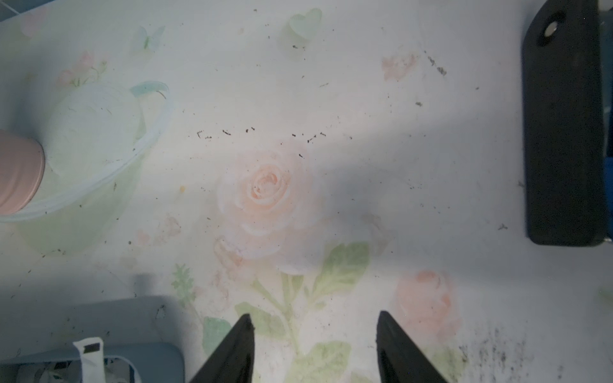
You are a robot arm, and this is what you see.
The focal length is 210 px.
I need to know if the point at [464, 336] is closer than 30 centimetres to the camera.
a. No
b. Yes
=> b
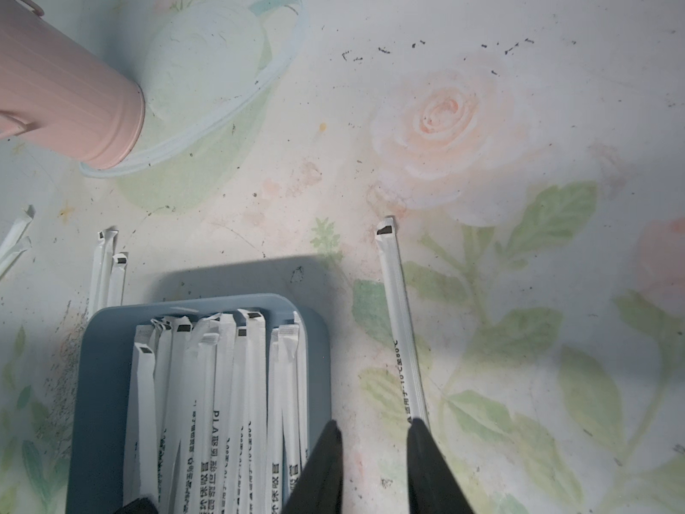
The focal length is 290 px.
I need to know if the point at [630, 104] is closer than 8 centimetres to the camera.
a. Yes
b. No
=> b
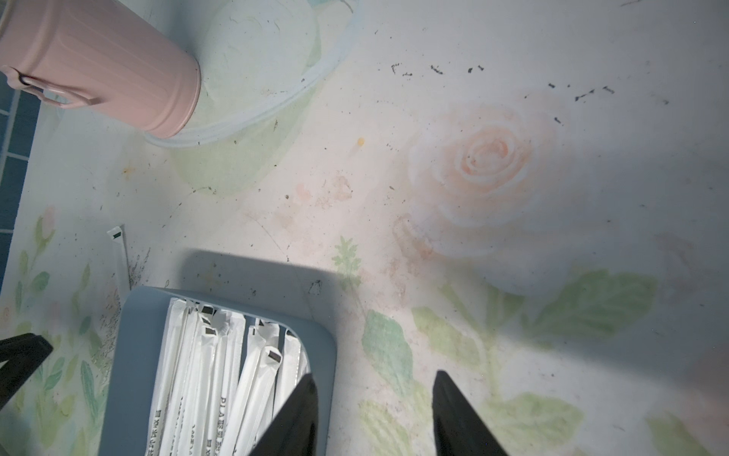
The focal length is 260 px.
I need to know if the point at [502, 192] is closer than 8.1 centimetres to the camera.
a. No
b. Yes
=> a
